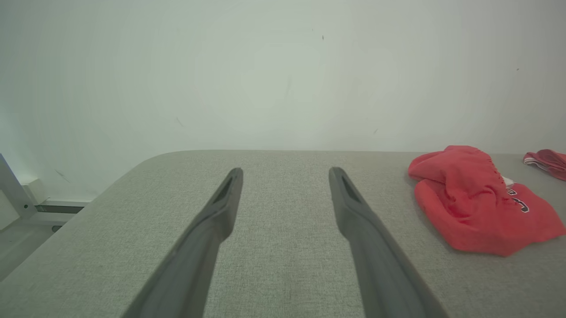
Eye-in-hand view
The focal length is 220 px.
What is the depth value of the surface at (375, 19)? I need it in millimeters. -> Approximately 512 millimetres
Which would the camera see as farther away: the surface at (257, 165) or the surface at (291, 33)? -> The surface at (291, 33)
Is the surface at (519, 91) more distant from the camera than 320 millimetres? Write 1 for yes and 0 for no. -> 1
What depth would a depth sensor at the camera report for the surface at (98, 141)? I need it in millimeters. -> Approximately 651 millimetres
